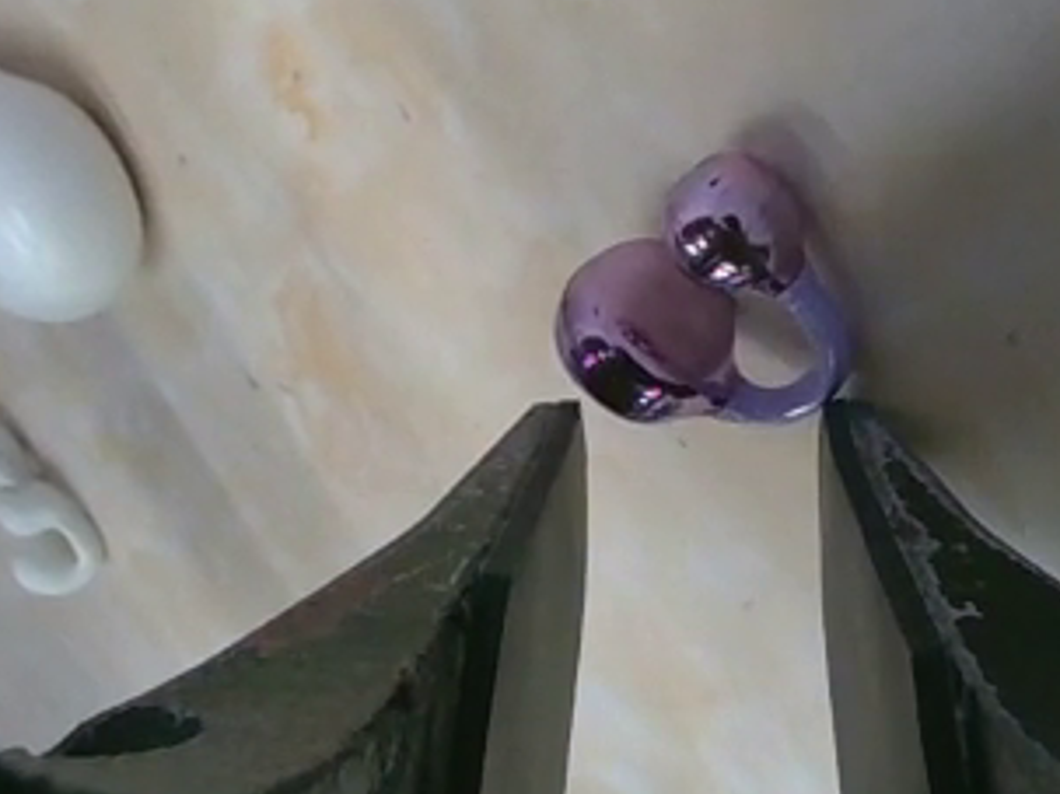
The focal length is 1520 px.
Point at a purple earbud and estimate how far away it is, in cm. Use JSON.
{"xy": [648, 299], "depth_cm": 14.1}
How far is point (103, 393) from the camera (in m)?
0.299
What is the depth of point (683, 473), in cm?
17.5
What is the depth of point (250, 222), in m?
0.219
